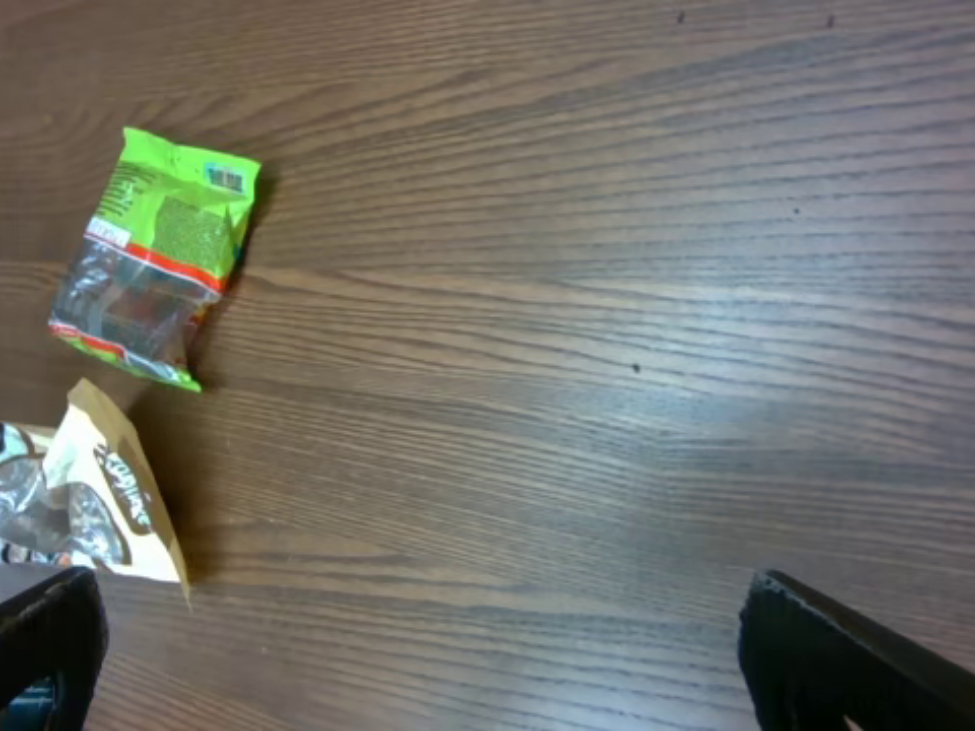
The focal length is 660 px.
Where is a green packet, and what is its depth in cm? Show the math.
Position in the image: (147, 277)
Edge pixels: (121, 365), (185, 147)
Span in pixels = sqrt((185 - 121)^2 + (365 - 147)^2) = 227 px
Real span: about 15.4 cm
Distance = focal length * real span / span in pixels = 660 * 15.4 / 227 = 44.8 cm
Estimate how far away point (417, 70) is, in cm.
39.7
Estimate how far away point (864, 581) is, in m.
0.291
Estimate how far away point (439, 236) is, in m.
0.385
